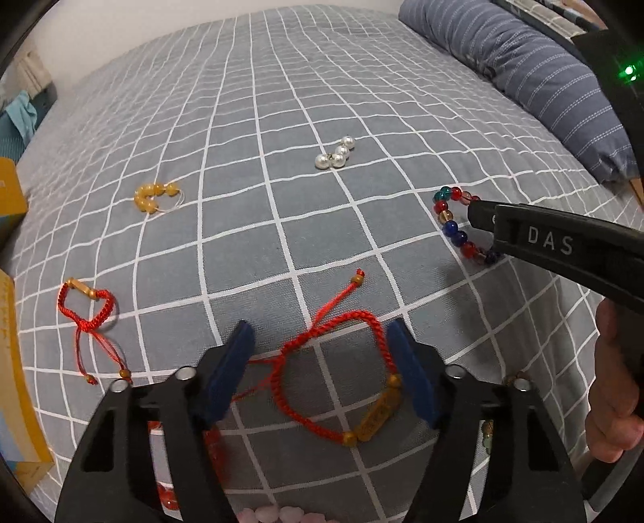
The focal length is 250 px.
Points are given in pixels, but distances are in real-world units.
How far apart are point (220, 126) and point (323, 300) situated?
0.204 metres

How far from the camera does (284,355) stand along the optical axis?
111 mm

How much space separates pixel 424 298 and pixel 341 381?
0.063 meters

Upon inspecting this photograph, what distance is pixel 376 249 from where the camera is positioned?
13.9cm

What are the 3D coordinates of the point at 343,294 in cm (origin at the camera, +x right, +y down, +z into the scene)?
(1.2, 1.6, 12.6)

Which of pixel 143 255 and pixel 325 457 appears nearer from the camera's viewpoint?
pixel 325 457

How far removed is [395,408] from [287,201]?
13.4 cm

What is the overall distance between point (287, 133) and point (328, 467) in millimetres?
239

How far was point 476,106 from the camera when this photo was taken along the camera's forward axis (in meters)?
0.272

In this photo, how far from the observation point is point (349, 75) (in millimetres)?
295

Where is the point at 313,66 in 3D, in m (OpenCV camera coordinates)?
(-0.011, -0.325, 0.313)

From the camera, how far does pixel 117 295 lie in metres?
0.119

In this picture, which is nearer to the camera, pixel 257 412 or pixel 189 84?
pixel 257 412

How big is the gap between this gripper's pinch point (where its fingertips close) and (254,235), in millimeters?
65

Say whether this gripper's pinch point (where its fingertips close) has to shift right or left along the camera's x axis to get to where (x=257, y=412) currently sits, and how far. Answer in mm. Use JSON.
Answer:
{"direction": "left", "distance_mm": 29}

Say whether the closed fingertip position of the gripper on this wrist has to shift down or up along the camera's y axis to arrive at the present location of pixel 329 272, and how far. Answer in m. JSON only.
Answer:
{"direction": "up", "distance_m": 0.031}

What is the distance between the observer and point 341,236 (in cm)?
14.2

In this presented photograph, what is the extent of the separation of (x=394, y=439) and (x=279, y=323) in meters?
0.083

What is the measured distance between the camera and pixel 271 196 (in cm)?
15.6

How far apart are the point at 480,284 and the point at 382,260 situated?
0.219ft

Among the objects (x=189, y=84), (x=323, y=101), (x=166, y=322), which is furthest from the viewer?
(x=189, y=84)

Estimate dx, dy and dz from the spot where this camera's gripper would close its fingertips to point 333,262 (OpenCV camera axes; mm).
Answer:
(7, -35, 3)

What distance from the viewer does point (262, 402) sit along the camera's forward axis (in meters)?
0.102

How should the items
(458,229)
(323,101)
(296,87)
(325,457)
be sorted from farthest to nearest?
(296,87) → (323,101) → (458,229) → (325,457)

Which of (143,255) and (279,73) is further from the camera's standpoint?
(279,73)

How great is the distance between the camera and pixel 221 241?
0.450ft

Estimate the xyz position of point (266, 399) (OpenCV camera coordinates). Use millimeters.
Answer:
(-25, 64, 103)
